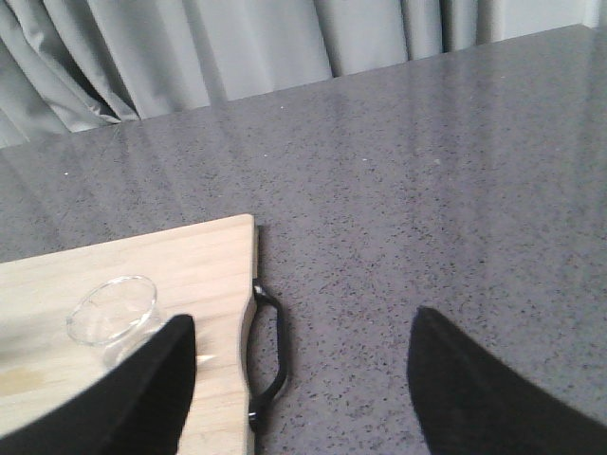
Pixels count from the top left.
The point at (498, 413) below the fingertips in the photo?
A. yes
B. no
A.

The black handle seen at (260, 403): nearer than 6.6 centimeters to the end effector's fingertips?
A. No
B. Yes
A.

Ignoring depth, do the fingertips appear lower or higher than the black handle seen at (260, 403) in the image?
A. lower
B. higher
B.

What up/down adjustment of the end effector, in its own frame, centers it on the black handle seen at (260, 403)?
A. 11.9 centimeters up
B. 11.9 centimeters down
B.

